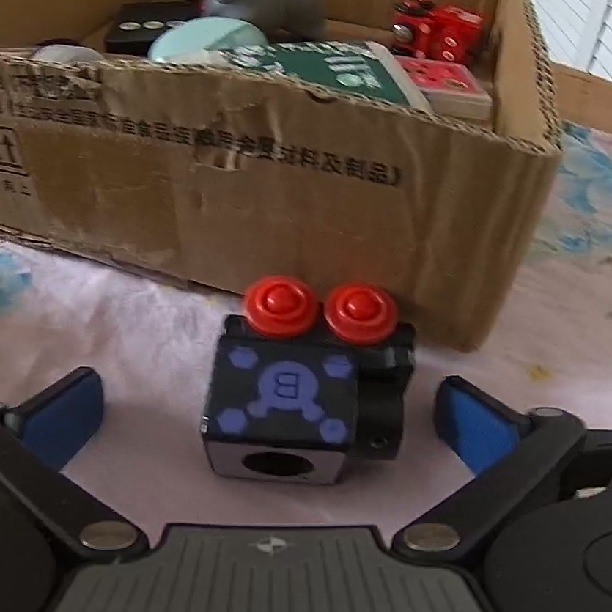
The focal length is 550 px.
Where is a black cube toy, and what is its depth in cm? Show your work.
Pixel: (303, 391)
Endpoints: (213, 372), (404, 391)
Size in pixels = √((404 − 213)² + (391 − 372)²) = 192 px
Real size ≈ 4.8 cm
Distance from the camera = focal length × real size ÷ size in pixels = 550 × 4.8 ÷ 192 = 13.8 cm
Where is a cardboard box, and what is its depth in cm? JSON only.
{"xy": [189, 174], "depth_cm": 14.4}
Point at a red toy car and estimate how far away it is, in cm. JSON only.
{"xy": [426, 31], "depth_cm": 26.8}
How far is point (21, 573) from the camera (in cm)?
4.5
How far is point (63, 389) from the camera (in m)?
0.12
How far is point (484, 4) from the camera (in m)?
0.30
